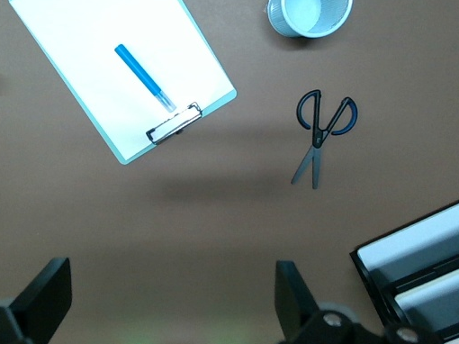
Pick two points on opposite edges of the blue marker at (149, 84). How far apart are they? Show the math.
Actual size ≈ 12.8 cm
Edges: (117, 46), (172, 110)
Apparent size = √((172 - 117)² + (110 - 46)²) = 84 px
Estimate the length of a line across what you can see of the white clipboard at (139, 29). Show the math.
Actual size ≈ 22.0 cm
Edges: (62, 78), (183, 3)
Apparent size = √((183 - 62)² + (78 - 3)²) = 142 px
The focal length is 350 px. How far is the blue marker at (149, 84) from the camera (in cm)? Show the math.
Depth = focal length · actual size / apparent size = 350 · 12.8 / 84 = 53.3 cm
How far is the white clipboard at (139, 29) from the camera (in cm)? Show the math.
Depth = focal length · actual size / apparent size = 350 · 22.0 / 142 = 54.2 cm
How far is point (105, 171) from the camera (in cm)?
57.8
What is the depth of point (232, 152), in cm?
57.2
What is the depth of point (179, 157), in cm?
57.3
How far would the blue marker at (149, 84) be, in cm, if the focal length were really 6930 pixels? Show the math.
Depth = focal length · actual size / apparent size = 6930 · 12.8 / 84 = 1056.0 cm
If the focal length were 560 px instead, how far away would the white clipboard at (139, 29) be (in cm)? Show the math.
Depth = focal length · actual size / apparent size = 560 · 22.0 / 142 = 86.8 cm
